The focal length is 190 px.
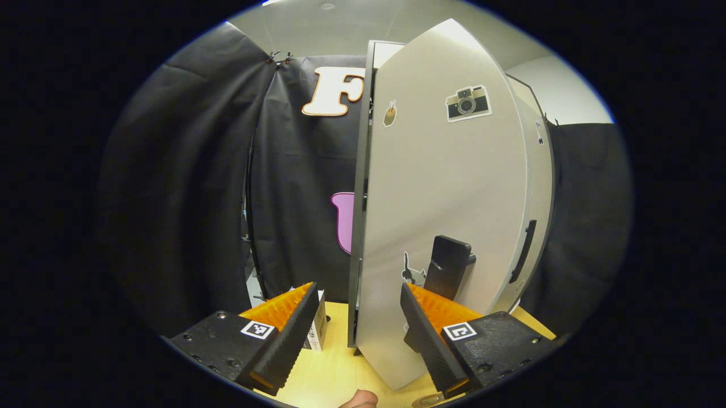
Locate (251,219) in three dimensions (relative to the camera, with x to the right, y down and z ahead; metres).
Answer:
(-0.431, 0.053, 0.612)

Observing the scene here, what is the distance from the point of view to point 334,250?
2.238ft

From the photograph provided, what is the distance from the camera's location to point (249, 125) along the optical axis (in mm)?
525

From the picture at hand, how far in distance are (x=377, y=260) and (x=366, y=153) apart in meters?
0.196

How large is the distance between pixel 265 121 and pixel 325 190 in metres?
0.414

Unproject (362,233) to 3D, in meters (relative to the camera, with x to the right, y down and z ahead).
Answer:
(0.001, 0.052, 0.304)

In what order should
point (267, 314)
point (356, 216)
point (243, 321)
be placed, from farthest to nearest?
point (356, 216), point (267, 314), point (243, 321)

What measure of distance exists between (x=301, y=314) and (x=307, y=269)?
0.651m

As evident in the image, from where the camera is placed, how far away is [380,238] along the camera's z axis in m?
0.257

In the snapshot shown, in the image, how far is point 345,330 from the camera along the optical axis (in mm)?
544

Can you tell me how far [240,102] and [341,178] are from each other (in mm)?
527

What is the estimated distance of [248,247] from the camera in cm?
63.1

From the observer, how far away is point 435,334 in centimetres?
6.4

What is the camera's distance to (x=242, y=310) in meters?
0.524

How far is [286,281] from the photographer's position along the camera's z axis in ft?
2.163

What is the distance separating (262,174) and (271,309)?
0.634m

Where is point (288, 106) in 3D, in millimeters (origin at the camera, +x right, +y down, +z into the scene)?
(-303, -467, 594)

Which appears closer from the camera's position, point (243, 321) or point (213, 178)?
point (243, 321)

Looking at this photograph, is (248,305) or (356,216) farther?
(248,305)

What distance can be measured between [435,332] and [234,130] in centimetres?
73.9

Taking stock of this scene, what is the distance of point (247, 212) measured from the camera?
0.608 meters

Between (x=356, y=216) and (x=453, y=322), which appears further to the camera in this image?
(x=356, y=216)

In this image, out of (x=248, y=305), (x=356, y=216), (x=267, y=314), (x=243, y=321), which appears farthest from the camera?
(x=248, y=305)
